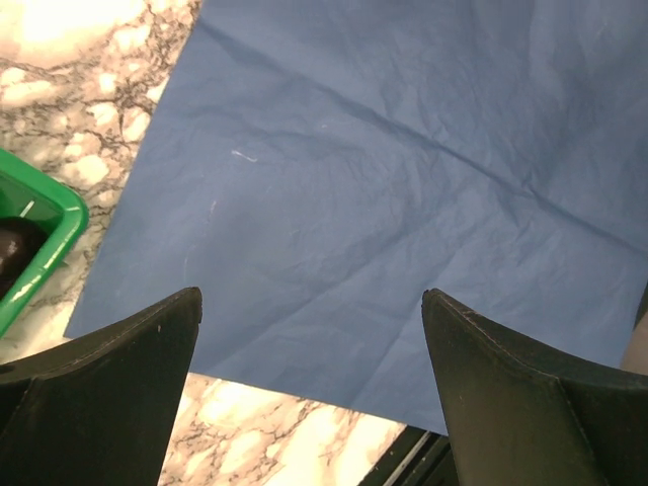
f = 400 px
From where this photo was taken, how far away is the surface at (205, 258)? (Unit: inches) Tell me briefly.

It's roughly 12.8 inches from the lens.

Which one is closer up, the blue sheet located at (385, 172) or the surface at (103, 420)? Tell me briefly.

Should be the surface at (103, 420).

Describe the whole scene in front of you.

I'm looking down at a wrinkled blue sheet spread on a surface with a cream and brown marbled pattern. A green container holding something dark is partly in view on the left. My two dark gripper fingers reach in from the bottom corners, and nothing is held between them.

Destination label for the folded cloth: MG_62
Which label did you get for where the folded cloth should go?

The folded cloth should go to MG_62.

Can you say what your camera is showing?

A creased blue sheet lies over a marble-patterned surface, with part of a green container at the left and two dark gripper fingers at the bottom.

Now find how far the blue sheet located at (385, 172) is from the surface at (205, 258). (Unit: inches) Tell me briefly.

7.1 inches

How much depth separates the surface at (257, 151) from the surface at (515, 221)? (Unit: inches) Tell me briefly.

Looks like 3.2 inches.

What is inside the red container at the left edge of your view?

The container at the left edge is green, not red, and a dark rounded object is partly visible inside it.

